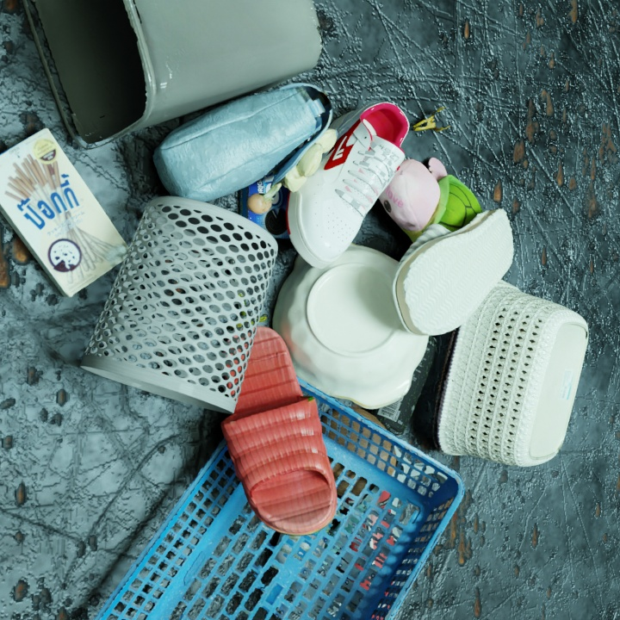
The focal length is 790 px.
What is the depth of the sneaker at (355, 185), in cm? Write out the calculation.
Edge pixels: (397, 105), (298, 254)
Real size across the line of sight: about 20.6 cm
Size in pixels = sqrt((397 - 298)^2 + (254 - 105)^2) = 179 px
Distance = focal length * real size / size in pixels = 790 * 20.6 / 179 = 90.9 cm
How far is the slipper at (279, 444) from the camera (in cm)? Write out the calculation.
Edge pixels: (257, 330), (320, 530)
Real size across the line of sight: about 22.4 cm
Size in pixels = sqrt((320 - 257)^2 + (530 - 330)^2) = 210 px
Distance = focal length * real size / size in pixels = 790 * 22.4 / 210 = 84.3 cm
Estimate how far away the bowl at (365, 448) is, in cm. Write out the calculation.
Edge pixels: (338, 404), (339, 497)
Real size across the line of sight: about 11.3 cm
Size in pixels = sqrt((339 - 338)^2 + (497 - 404)^2) = 93 px
Distance = focal length * real size / size in pixels = 790 * 11.3 / 93 = 96.0 cm
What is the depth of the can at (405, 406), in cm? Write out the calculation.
Edge pixels: (439, 337), (377, 419)
Real size across the line of sight: about 13.3 cm
Size in pixels = sqrt((439 - 377)^2 + (419 - 337)^2) = 103 px
Distance = focal length * real size / size in pixels = 790 * 13.3 / 103 = 102.0 cm
